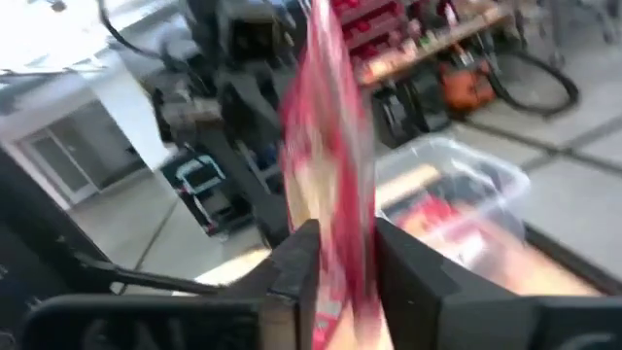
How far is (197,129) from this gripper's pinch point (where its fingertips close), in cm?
21.4

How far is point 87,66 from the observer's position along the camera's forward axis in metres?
4.52

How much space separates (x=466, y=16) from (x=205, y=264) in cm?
336.4

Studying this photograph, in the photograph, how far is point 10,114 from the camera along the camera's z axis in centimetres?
438.7

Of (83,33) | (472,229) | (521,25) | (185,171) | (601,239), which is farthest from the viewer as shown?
(83,33)

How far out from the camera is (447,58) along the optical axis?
2.93m

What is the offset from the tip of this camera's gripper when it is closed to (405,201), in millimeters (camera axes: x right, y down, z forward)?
(173, 30, 508)

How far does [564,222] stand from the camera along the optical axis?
4.903 feet

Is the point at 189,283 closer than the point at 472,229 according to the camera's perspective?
No

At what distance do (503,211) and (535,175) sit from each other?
183.1cm

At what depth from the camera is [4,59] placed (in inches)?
140.60

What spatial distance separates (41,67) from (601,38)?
20.459ft

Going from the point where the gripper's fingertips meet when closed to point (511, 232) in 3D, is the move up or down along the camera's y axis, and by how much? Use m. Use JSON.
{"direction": "down", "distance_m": 0.054}

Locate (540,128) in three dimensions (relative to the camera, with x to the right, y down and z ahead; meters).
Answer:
(1.634, -0.345, 2.225)

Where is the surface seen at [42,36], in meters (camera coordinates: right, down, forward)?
(-3.197, -1.667, 3.692)

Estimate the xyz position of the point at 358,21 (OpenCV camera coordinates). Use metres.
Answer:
(0.578, -1.947, 3.928)

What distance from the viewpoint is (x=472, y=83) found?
2.79 meters

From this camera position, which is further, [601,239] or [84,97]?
[84,97]

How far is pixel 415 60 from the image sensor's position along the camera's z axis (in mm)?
2838

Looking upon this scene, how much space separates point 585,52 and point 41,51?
19.495 ft

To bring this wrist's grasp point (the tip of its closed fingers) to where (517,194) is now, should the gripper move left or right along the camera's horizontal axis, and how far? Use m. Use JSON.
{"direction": "right", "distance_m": 0.233}

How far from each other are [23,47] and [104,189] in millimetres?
2243

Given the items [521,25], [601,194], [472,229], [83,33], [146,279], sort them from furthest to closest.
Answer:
[83,33]
[521,25]
[601,194]
[146,279]
[472,229]

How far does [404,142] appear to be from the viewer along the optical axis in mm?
2950

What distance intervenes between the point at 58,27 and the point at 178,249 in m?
3.14

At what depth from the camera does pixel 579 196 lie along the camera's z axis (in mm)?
1581
